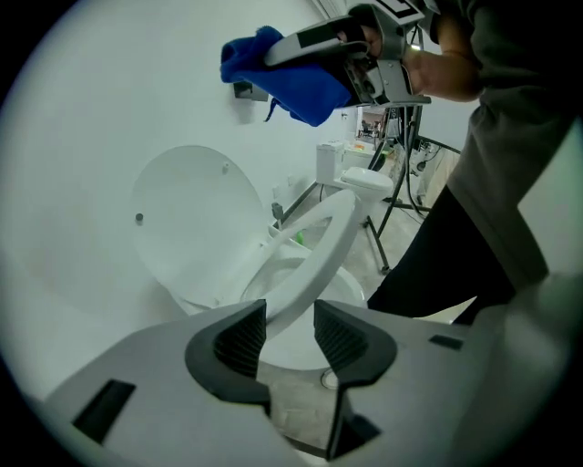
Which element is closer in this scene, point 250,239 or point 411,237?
point 250,239

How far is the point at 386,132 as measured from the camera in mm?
1045

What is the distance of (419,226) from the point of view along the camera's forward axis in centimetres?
118.8

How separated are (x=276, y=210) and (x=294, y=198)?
521 mm

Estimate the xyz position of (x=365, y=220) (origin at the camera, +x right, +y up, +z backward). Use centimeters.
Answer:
(68.9, 12.2, -119.6)

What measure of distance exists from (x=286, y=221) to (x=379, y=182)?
2.855ft

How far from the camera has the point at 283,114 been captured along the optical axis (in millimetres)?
796

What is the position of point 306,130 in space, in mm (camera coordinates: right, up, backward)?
(137, 978, -1132)

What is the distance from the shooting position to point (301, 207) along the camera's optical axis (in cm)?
146.1

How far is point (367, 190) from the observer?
964 mm

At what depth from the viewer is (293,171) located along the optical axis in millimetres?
1159

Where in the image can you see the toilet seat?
(319, 259)

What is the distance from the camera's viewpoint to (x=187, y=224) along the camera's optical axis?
0.28 m

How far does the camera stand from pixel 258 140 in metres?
0.71

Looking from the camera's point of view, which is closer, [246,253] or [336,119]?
[246,253]

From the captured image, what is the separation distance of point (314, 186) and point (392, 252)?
1197mm

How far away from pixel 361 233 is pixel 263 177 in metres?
0.91

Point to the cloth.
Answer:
(292, 78)

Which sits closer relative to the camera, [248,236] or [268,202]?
[248,236]
